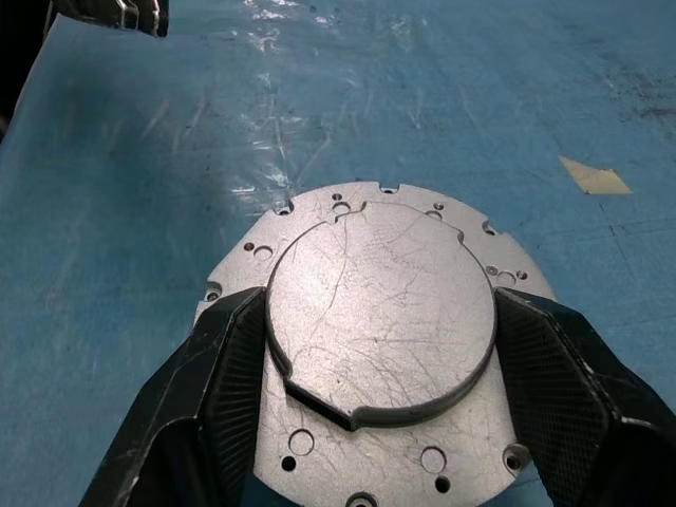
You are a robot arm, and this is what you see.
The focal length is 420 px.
Estimate the distance from the camera to point (343, 158).

19.7cm.

Work out how far the lid located at (379, 307) is from the camera's viewpoint.

9.6cm.

Roughly how far is point (124, 212) from the lid located at (379, 307) in the actual scene?

12.9cm.

quick check: point (364, 463) or point (124, 212) closer to cam?

Point (364, 463).

